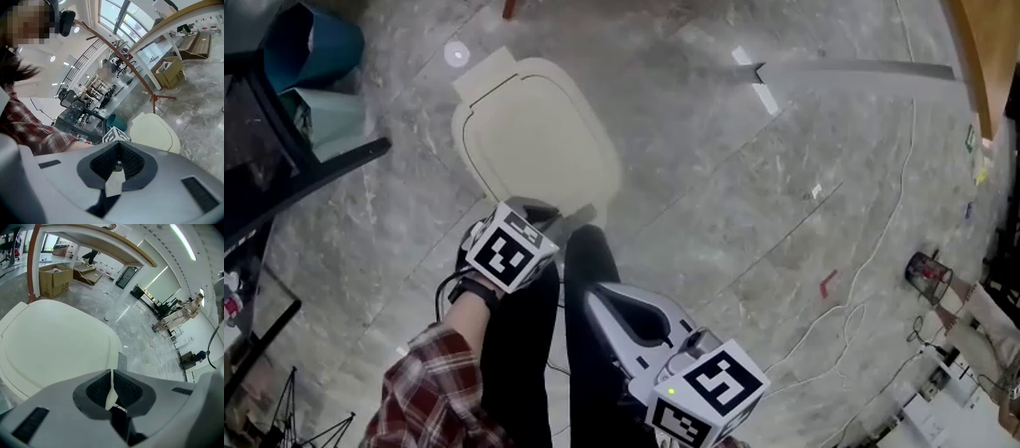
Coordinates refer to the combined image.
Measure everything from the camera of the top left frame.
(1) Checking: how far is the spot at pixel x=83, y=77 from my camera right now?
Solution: Approximately 223.8 inches.
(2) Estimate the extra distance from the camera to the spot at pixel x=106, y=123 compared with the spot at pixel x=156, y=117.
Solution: Around 28.6 inches, I think.
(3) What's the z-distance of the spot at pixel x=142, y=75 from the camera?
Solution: The camera is 39.3 inches from the spot at pixel x=142, y=75.
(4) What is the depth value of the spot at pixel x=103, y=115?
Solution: Estimated at 54.8 inches.
